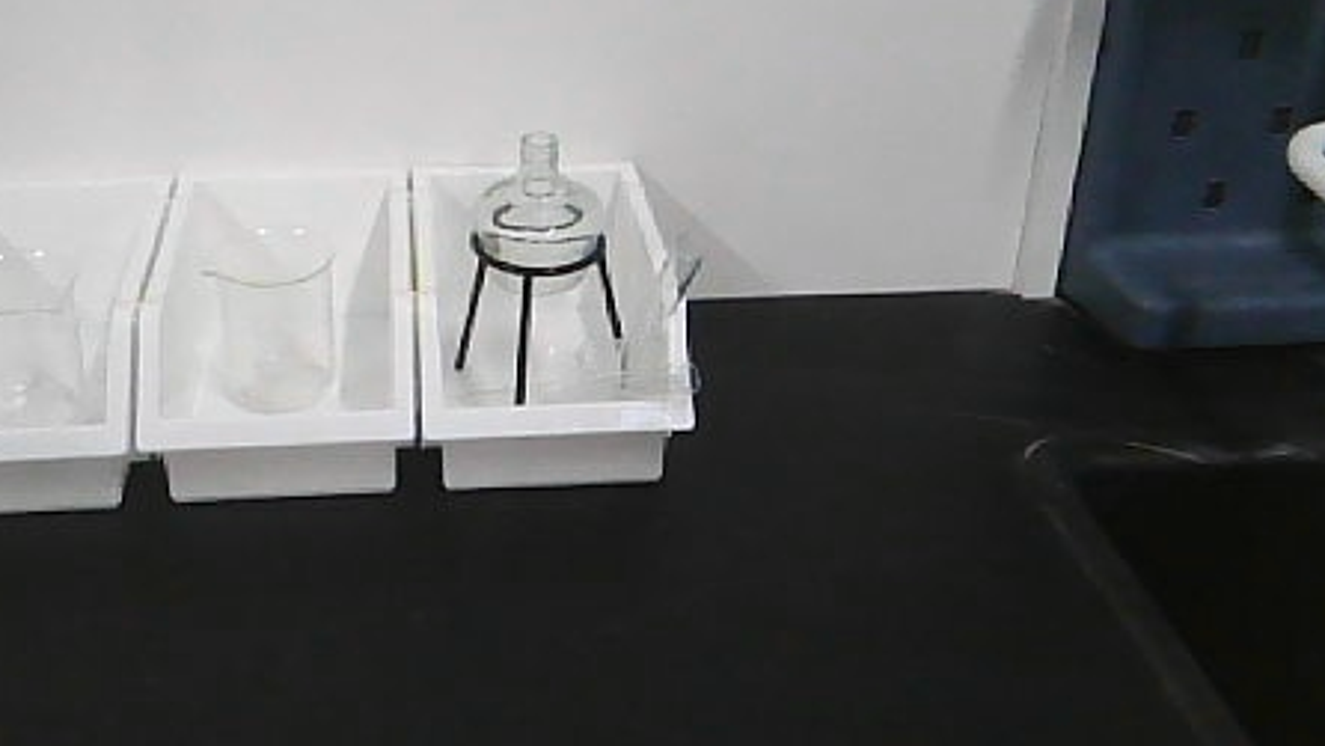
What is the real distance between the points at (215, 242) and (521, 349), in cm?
22.1
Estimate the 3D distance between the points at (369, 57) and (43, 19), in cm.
21.1
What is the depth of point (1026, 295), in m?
1.077
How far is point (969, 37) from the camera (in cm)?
99.8
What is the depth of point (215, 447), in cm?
81.5
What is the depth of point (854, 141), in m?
1.017
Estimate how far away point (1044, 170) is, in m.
1.041
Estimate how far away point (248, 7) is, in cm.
94.8
